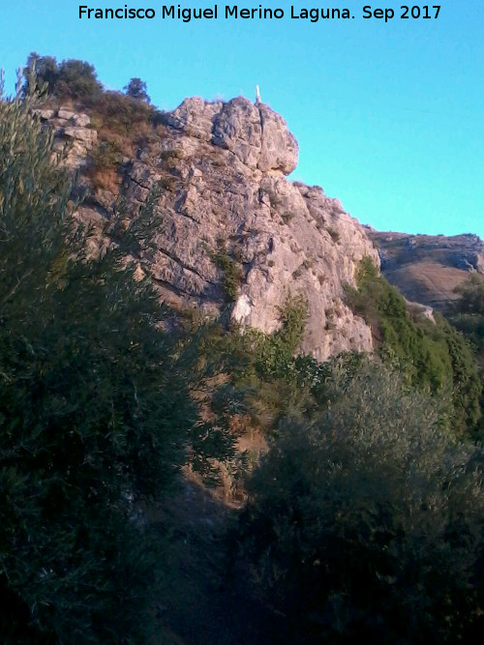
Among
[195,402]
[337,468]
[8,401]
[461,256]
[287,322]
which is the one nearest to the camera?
[8,401]

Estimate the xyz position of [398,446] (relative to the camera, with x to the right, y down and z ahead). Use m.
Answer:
(1.90, 1.51, 8.59)

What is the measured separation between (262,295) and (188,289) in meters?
1.68

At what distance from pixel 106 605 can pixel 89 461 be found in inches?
46.1

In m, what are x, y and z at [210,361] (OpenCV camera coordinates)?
(-0.29, 0.36, 6.50)

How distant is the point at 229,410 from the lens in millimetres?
6801

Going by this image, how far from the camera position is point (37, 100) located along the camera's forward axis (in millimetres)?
5898

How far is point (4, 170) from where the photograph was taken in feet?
17.0

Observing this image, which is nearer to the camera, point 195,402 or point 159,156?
point 195,402

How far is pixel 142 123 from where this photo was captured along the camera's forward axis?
18422 millimetres

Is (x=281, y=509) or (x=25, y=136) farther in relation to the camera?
(x=281, y=509)

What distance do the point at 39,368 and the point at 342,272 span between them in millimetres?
15600

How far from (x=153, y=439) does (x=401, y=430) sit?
4491mm

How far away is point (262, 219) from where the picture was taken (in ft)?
55.8

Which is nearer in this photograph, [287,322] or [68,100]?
[287,322]

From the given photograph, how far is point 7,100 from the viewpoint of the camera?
5.75 meters

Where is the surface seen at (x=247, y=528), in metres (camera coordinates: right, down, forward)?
(0.07, 2.56, 8.76)

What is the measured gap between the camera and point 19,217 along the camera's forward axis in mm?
5031

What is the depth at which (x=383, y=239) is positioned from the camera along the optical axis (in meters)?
60.9

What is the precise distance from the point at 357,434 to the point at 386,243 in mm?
51885

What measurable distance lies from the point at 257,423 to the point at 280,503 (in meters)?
4.86

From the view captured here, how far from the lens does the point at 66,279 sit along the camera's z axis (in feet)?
17.9

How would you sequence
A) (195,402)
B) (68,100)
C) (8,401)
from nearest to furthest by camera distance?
(8,401)
(195,402)
(68,100)
